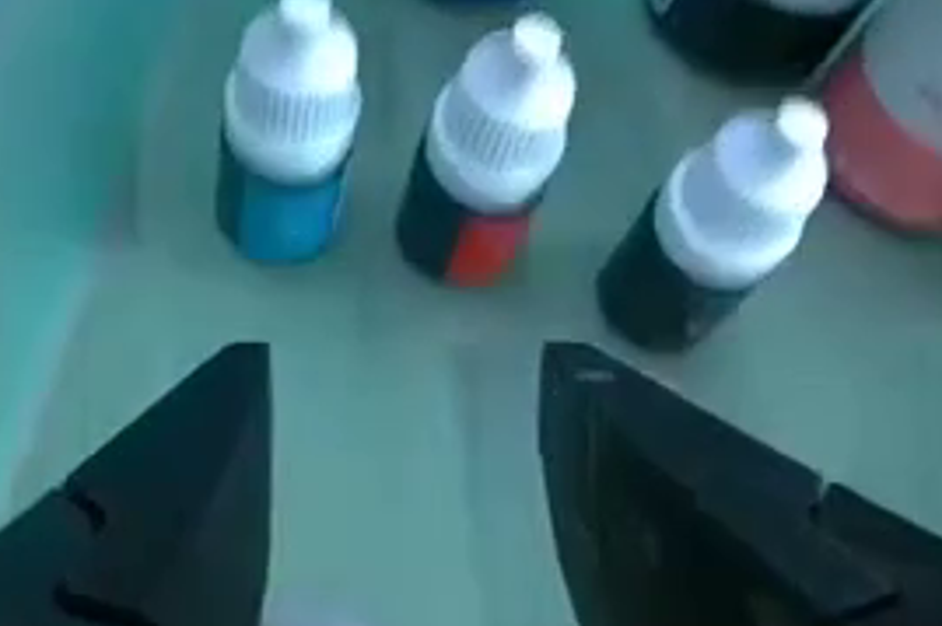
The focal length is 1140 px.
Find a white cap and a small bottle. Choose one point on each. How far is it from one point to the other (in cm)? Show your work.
White cap: pixel (295, 78), depth ≈ 14.1 cm
Small bottle: pixel (716, 236), depth ≈ 14.5 cm
Gap across the image ≈ 5.7 cm
Depth gap = 14.5 - 14.1 = 0.4 cm
Total distance = √(gap across the image² + depth gap²) = √(5.7² + 0.4²) = 5.7 cm
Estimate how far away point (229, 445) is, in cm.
8.2
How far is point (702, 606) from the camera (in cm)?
7.2
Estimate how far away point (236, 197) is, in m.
0.162
